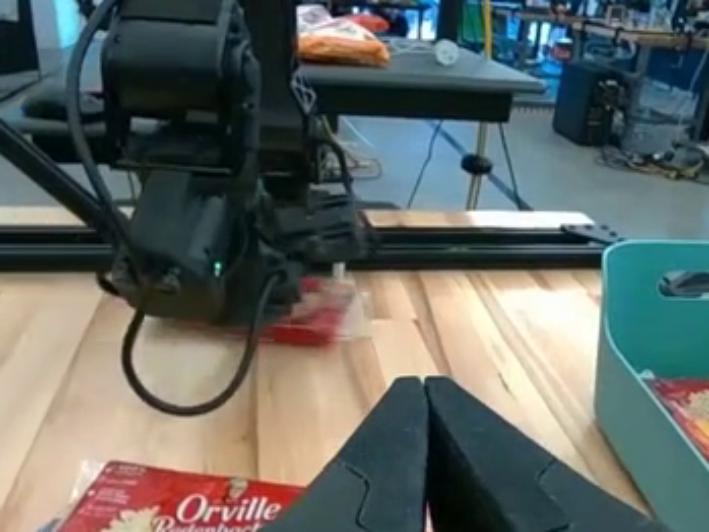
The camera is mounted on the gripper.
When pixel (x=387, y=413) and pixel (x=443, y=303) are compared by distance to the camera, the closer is pixel (x=387, y=413).
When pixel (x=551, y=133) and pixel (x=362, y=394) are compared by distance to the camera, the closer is pixel (x=362, y=394).
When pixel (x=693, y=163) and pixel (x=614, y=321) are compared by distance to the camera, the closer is pixel (x=614, y=321).
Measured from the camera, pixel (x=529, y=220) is 0.779 metres away.
